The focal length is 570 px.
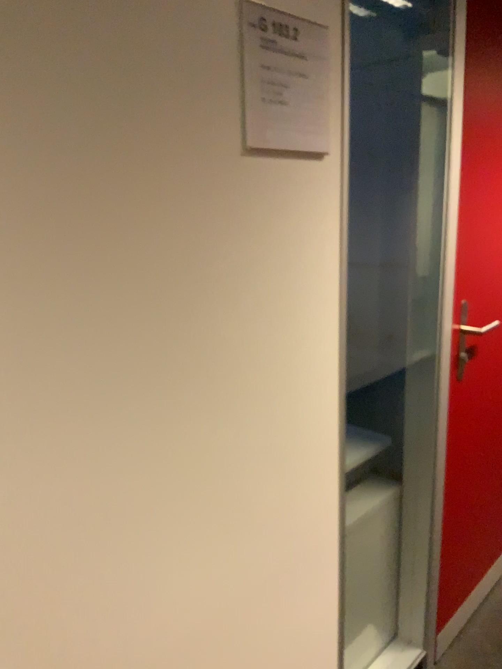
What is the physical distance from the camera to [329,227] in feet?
3.53

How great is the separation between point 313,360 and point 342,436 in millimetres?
332

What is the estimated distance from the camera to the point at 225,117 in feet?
2.75

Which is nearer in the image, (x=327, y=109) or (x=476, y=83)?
(x=327, y=109)

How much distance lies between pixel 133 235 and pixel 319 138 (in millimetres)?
443

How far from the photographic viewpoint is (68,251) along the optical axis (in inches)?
26.6

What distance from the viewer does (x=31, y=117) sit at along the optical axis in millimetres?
626

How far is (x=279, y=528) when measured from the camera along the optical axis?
1.07 meters

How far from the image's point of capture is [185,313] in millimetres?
830

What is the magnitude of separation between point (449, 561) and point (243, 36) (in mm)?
1724

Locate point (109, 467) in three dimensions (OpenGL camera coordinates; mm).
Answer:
(-189, -190, -763)

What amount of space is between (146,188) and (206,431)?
0.38 m

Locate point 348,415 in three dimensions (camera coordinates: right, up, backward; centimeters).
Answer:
(47, -43, -272)

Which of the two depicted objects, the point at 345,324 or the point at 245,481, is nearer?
the point at 245,481

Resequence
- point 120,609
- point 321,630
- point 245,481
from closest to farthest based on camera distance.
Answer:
point 120,609 → point 245,481 → point 321,630

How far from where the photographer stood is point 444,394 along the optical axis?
5.19ft

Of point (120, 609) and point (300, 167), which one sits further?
point (300, 167)

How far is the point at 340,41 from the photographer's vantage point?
103 cm

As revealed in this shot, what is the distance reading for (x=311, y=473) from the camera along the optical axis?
3.70ft

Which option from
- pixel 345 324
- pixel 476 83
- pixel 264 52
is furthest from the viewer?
pixel 345 324

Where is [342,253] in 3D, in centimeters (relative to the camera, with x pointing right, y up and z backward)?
(19, 15, -114)

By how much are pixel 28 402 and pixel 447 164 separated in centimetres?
117

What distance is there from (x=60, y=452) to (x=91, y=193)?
12.7 inches
